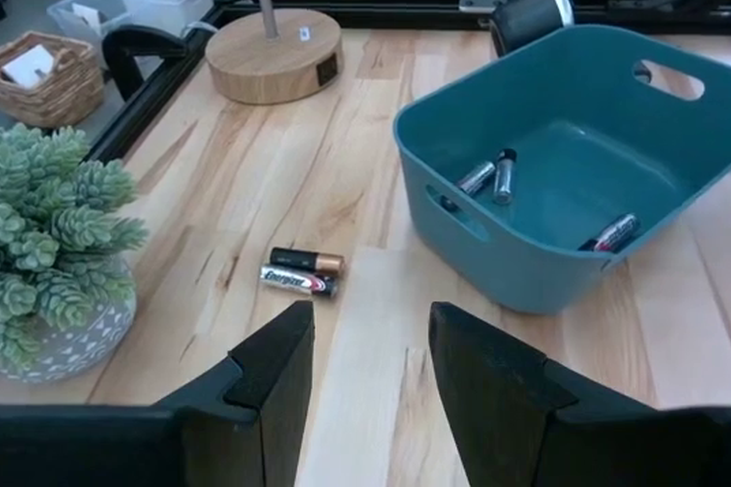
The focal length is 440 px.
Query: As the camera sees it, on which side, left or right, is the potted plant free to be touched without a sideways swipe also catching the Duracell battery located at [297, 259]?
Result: Left.
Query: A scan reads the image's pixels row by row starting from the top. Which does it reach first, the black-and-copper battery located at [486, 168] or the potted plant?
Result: The black-and-copper battery.
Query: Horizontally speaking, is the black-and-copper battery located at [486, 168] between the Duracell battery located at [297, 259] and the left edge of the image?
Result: No.
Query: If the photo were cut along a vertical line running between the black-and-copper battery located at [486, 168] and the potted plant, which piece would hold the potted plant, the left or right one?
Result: Left.
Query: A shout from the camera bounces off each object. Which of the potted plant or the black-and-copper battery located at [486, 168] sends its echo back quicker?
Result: The potted plant.
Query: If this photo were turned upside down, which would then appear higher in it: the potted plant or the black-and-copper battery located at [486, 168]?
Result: The potted plant.
